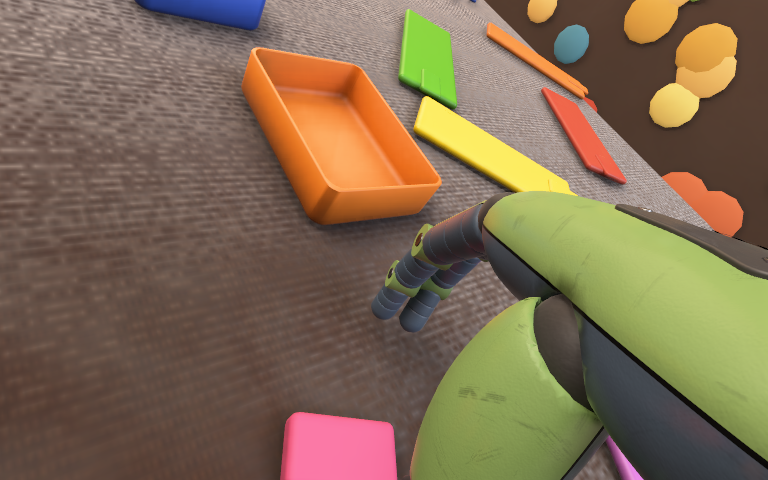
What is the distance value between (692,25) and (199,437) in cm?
118.0

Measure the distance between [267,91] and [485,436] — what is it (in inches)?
10.57

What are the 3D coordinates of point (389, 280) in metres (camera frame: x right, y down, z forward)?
(0.003, 0.020, 0.208)

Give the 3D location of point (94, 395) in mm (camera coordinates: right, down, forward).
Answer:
(-110, 59, 163)

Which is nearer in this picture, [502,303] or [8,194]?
[8,194]

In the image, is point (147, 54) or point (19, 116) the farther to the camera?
point (147, 54)

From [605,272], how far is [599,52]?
1.209 metres

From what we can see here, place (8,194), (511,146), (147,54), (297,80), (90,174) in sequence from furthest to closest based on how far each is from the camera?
(511,146) > (297,80) > (147,54) > (90,174) > (8,194)

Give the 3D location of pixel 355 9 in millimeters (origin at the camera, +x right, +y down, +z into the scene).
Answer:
(-36, -289, 539)

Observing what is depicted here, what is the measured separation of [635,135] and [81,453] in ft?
3.855

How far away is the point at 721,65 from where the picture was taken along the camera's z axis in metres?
0.887

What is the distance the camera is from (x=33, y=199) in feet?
0.653

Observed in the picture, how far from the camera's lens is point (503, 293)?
32.1 centimetres

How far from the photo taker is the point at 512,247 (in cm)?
10.0

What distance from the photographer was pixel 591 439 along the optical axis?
0.074 metres

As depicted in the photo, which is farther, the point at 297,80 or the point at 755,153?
the point at 755,153

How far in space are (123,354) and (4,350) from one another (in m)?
0.038

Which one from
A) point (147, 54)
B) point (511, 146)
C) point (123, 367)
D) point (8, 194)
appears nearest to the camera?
point (123, 367)

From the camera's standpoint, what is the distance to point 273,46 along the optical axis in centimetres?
38.8

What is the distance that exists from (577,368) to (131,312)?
18.4cm

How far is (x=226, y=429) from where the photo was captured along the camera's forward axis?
17.7 centimetres

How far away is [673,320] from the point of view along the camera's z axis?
5.8cm

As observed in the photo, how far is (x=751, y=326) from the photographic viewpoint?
0.169 ft
